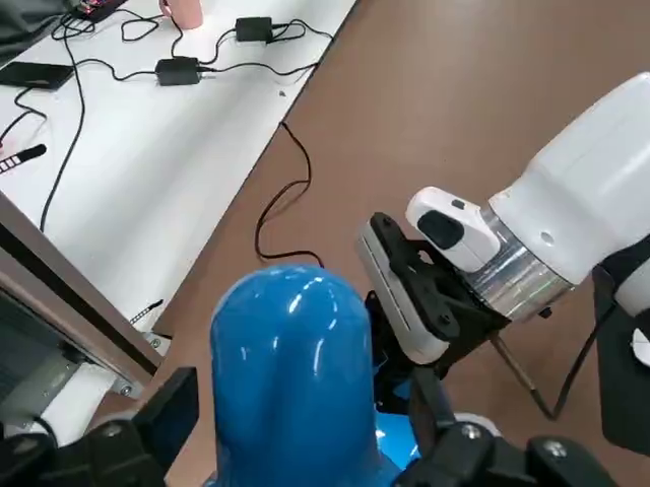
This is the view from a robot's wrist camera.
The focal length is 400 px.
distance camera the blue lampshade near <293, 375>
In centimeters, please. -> 11.9
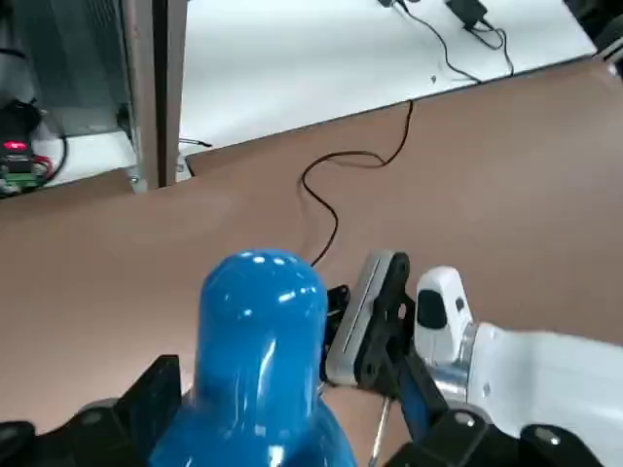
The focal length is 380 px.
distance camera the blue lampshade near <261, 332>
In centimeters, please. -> 13.2
